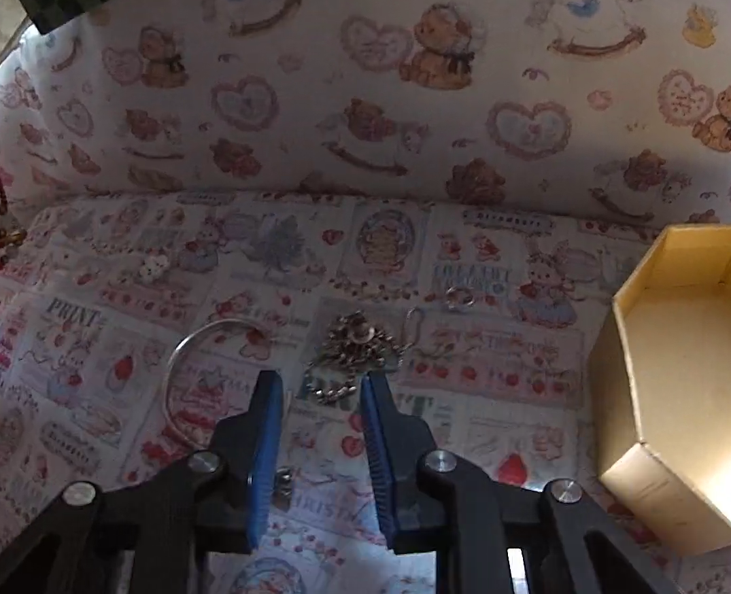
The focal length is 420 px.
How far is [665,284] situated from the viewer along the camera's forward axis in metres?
0.154

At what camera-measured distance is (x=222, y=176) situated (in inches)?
8.97

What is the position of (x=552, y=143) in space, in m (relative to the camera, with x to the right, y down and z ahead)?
(0.082, -0.064, 0.158)

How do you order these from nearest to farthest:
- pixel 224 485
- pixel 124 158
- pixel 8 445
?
pixel 224 485 < pixel 8 445 < pixel 124 158

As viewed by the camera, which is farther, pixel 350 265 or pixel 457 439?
pixel 350 265

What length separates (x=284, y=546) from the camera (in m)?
0.127

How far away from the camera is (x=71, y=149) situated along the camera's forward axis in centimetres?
22.9

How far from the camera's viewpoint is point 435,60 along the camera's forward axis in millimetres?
141

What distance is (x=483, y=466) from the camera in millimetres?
133

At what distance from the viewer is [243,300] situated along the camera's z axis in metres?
0.191

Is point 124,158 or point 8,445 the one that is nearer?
point 8,445

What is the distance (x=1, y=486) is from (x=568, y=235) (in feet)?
1.057

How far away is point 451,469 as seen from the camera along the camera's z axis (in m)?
0.080

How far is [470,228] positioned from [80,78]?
23.2 centimetres

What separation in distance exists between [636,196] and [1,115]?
1.366ft

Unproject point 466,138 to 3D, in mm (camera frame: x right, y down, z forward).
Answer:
(46, -68, 169)

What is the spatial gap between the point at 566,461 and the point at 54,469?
0.221 m

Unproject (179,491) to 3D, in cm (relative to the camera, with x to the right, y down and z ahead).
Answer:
(-3.4, 3.8, 6.7)

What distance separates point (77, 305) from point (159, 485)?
0.189 meters

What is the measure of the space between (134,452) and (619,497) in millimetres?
191

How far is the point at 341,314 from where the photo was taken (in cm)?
18.0

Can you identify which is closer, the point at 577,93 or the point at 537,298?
the point at 577,93

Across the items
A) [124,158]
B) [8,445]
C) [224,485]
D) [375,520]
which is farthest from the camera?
[124,158]
